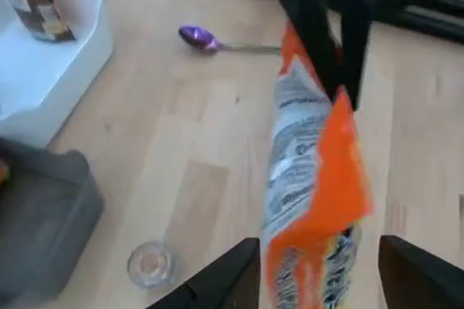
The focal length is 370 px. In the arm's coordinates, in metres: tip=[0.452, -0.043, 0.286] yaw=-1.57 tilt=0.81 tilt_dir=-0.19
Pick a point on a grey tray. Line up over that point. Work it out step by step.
Grey tray: pixel (38, 219)
Where the gripper would land: (317, 248)
Offset right in the picture ≈ -0.208 m
Offset up in the picture ≈ 0.096 m
Picture right, in the arm's axes = (cos(yaw), sin(yaw)) = (cos(-1.57), sin(-1.57)) = (0.001, -1.000)
Picture up, in the arm's axes = (-sin(yaw), cos(yaw)) = (1.000, 0.001)
Move = offset right × picture right + offset up × picture up = -0.208 × (0.001, -1.000) + 0.096 × (1.000, 0.001) = (0.096, 0.208) m
Target = tip + move = (0.452, -0.043) + (0.096, 0.208) = (0.548, 0.165) m
Length of the move = √(0.096² + 0.208²) = 0.229 m
Lined up to begin with (within 0.02 m)? 0.229 ≥ 0.02, so no
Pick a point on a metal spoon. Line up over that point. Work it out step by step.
Metal spoon: pixel (201, 39)
Where the gripper would land: (317, 248)
Offset right in the picture ≈ -0.069 m
Offset up in the picture ≈ 0.332 m
Picture right, in the arm's axes = (cos(yaw), sin(yaw)) = (cos(-1.57), sin(-1.57)) = (0.001, -1.000)
Picture up, in the arm's axes = (-sin(yaw), cos(yaw)) = (1.000, 0.001)
Move = offset right × picture right + offset up × picture up = -0.069 × (0.001, -1.000) + 0.332 × (1.000, 0.001) = (0.332, 0.069) m
Target = tip + move = (0.452, -0.043) + (0.332, 0.069) = (0.784, 0.026) m
Length of the move = √(0.332² + 0.069²) = 0.339 m
Lined up to begin with (within 0.02 m)? 0.339 ≥ 0.02, so no
